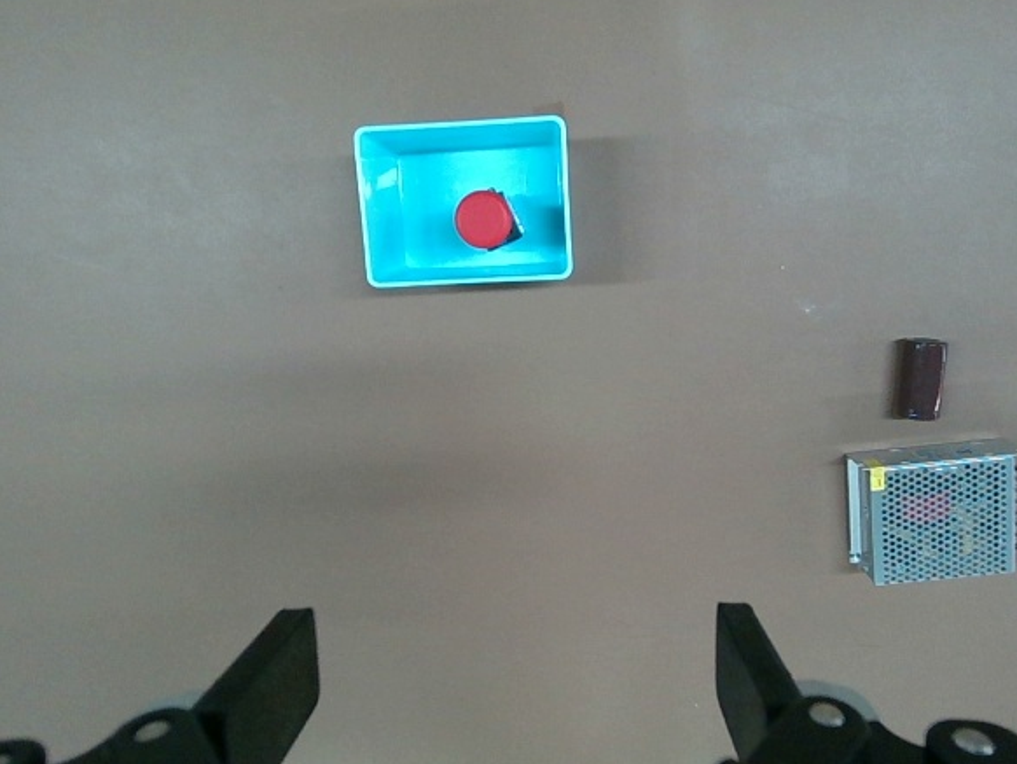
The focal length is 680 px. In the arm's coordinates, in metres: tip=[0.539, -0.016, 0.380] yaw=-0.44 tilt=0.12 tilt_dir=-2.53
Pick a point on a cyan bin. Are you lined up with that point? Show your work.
Cyan bin: pixel (463, 275)
Going straight down, the gripper lands at: (578, 351)
Gap right in the picture ≈ -0.080 m
Gap up in the picture ≈ 0.065 m
Picture right, in the arm's axes = (cos(yaw), sin(yaw)) = (cos(-0.44), sin(-0.44)) = (0.905, -0.426)
Picture up, in the arm's axes = (-sin(yaw), cos(yaw)) = (0.426, 0.905)
Move = gap right * picture right + gap up * picture up = -0.080 * (0.905, -0.426) + 0.065 * (0.426, 0.905) = (-0.045, 0.093) m
Goal = tip + move = (0.539, -0.016) + (-0.045, 0.093) = (0.494, 0.077) m
Distance to move = sqrt((-0.045)^2 + 0.093^2) = 0.103 m
Lined up (within 0.02 m)? 0.103 >= 0.02, so no
